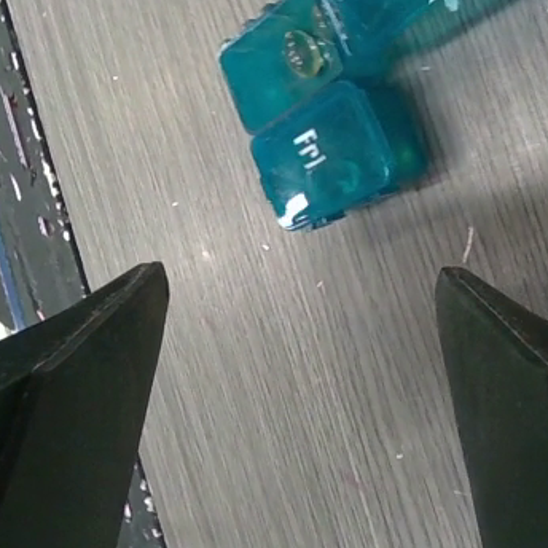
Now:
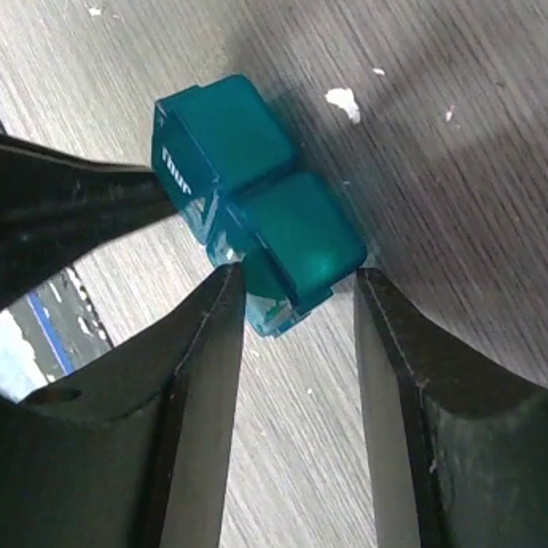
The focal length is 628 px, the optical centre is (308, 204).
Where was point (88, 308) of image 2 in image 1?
[57, 206]
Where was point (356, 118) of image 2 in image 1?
[453, 6]
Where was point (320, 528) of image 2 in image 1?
[289, 435]
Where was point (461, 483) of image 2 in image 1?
on the gripper
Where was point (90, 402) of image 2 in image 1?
on the gripper
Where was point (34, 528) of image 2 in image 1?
on the gripper
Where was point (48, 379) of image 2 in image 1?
out of view
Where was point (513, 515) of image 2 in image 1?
on the gripper
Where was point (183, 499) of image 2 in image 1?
on the gripper
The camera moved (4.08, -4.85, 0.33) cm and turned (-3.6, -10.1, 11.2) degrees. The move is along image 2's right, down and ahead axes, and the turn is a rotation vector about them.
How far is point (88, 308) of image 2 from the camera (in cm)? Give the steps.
Same point in image 1: (57, 206)
Lens distortion: small
Without the rotation = (57, 206) rotated by (3.6, 10.1, -11.2) degrees = (179, 203)
Shift in y = 203 - 308 = -105 px
Pixels from centre = 203 - 204 = -1 px
Depth = (focal length * move down - pixels from centre * move ahead) / shift = (628 * (-4.85) - (-1) * 0.33) / (-105) = (-3045.8 - (-0.33)) / (-105) = -3045.47 / (-105) = 29.0 cm
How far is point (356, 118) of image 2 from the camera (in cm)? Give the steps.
Same point in image 1: (453, 6)
Lens distortion: small
Without the rotation = (453, 6) rotated by (3.6, 10.1, -11.2) degrees = (530, -88)
Shift in y = -88 - 118 = -206 px
Pixels from centre = -88 - 204 = -292 px
Depth = (focal length * move down - pixels from centre * move ahead) / shift = (628 * (-4.85) - (-292) * 0.33) / (-206) = (-3045.8 - (-96.36)) / (-206) = -2949.44 / (-206) = 14.3 cm
